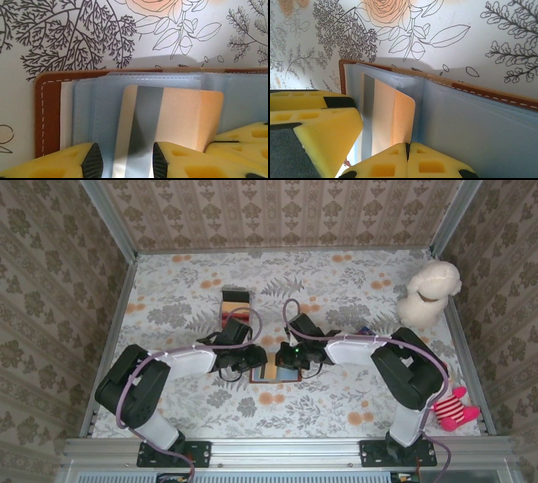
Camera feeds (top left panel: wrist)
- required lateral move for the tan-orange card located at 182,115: Right.
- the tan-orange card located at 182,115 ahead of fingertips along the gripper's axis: 0.6 inches.
